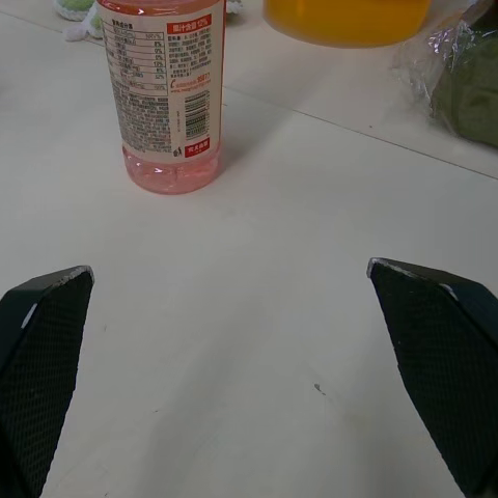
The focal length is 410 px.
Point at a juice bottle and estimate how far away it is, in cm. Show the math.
Pixel: (163, 92)
Opposite edges: (114, 97), (221, 97)
Span in the image = 221 - 114 = 107 px
Physical span ≈ 5.7 cm
Distance = focal length * physical span / span in the image = 410 * 5.7 / 107 = 21.8 cm
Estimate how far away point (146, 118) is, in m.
0.21
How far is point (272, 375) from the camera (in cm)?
18.0
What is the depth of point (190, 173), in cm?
24.6
